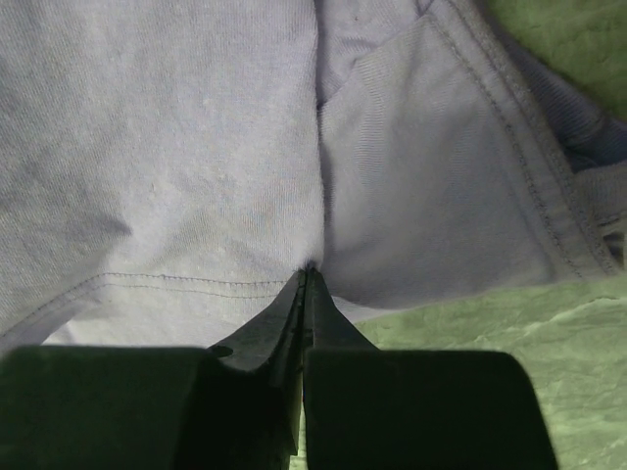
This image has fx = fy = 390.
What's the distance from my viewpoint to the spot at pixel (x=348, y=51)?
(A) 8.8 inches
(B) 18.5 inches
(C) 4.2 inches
C
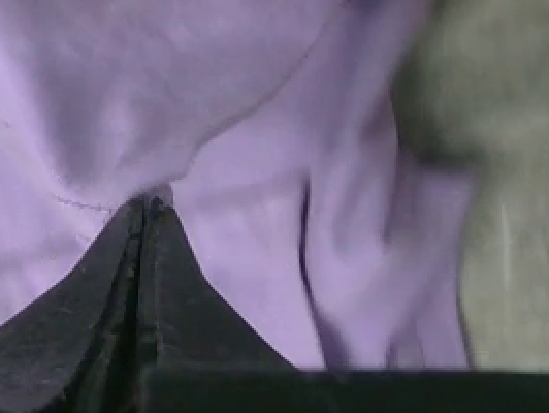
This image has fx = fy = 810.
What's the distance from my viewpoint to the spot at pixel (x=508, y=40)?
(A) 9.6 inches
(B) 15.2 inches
A
